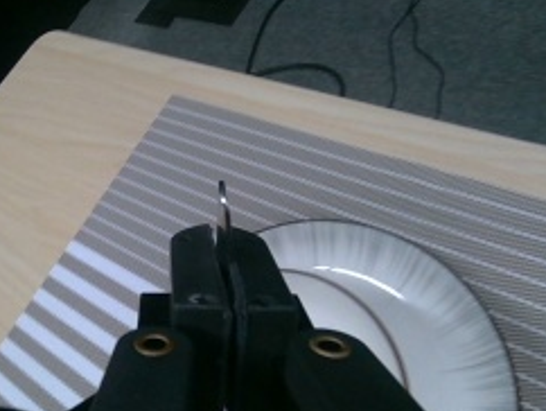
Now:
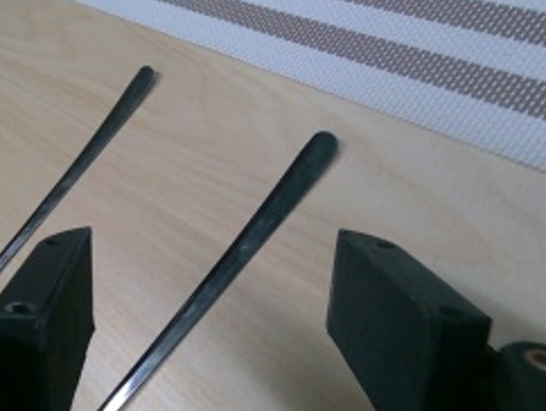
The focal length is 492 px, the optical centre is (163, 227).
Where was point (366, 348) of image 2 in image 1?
on the gripper
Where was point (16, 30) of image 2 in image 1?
out of view
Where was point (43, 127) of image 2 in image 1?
out of view
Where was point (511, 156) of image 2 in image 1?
out of view
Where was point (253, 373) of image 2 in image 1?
out of view
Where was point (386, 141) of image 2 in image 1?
out of view
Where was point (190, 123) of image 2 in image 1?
out of view
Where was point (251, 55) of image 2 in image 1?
out of view
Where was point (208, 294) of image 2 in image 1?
out of view
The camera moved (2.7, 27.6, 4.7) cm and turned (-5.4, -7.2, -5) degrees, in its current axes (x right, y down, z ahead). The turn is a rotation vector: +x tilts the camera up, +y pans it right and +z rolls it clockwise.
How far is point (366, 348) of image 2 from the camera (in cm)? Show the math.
Match in image 1: it moves with the camera, so can't triangulate
Estimated depth ≈ 8.8 cm
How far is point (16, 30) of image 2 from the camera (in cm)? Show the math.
Match in image 1: out of view, so can't triangulate
Estimated depth ≈ 27.7 cm
